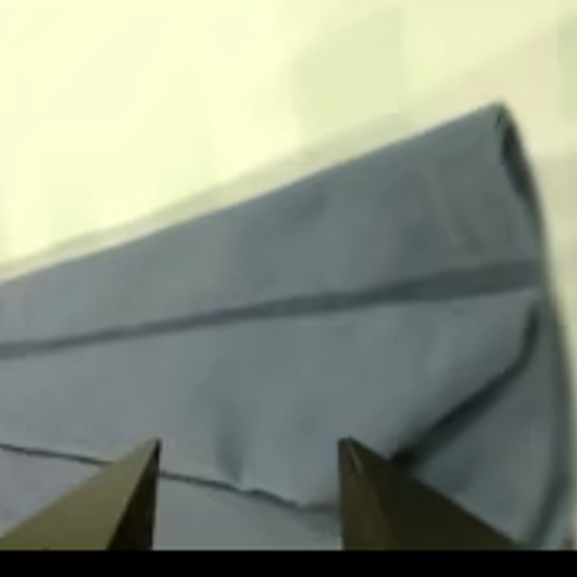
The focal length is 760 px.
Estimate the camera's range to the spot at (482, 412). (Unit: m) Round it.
I'd estimate 0.21 m.
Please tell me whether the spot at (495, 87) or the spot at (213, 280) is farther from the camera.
Looks like the spot at (213, 280).
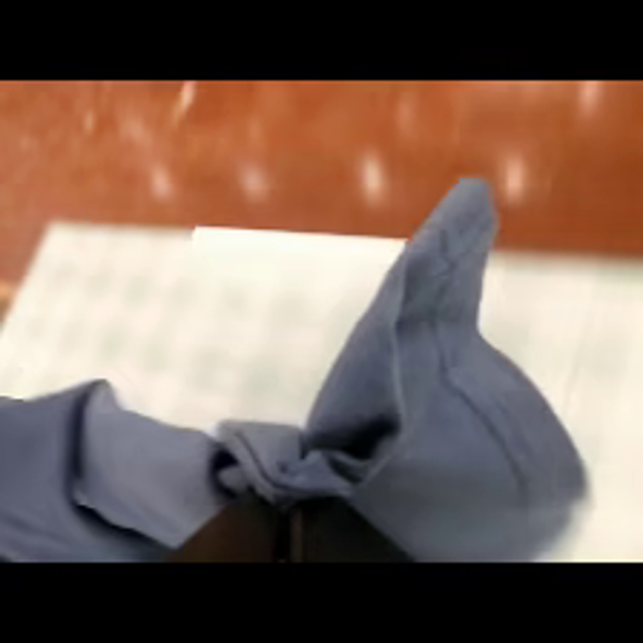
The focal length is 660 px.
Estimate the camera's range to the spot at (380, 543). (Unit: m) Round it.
I'd estimate 0.14 m.
